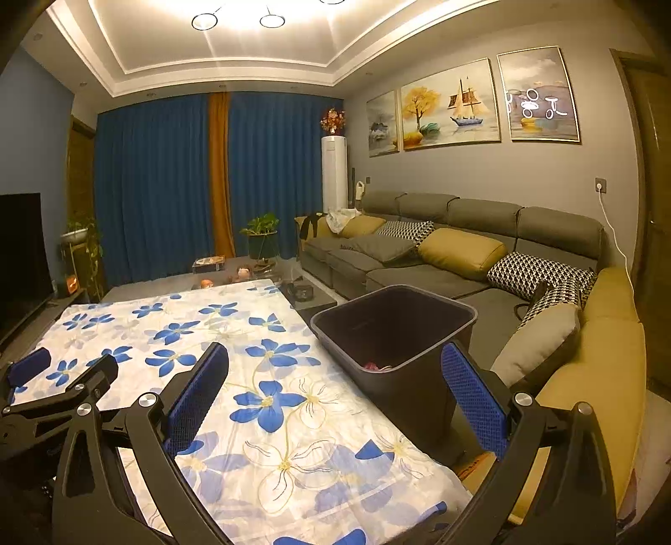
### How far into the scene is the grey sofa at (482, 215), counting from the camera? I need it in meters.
~1.61 meters

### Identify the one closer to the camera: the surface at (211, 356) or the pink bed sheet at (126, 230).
no pink bed sheet in this image

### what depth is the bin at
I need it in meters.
~0.56 meters

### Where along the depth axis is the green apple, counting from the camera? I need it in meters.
green apple not visible

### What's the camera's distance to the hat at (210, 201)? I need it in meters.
not in view

